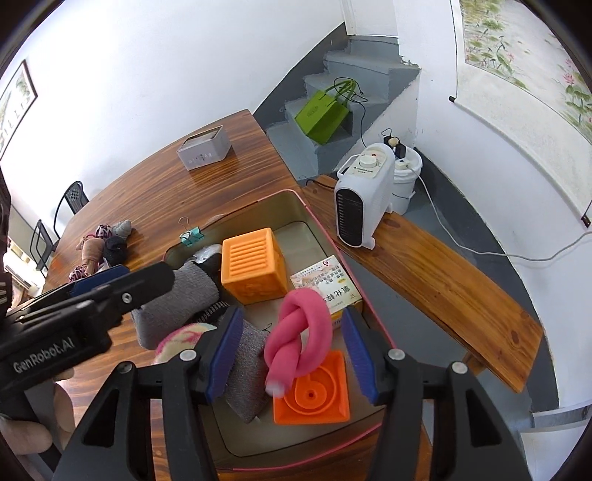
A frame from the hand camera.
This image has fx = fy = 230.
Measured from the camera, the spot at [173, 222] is 0.38 m away.
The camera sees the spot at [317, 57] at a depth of 1.34 m.
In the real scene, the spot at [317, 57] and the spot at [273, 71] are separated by 0.38 m, point to point.
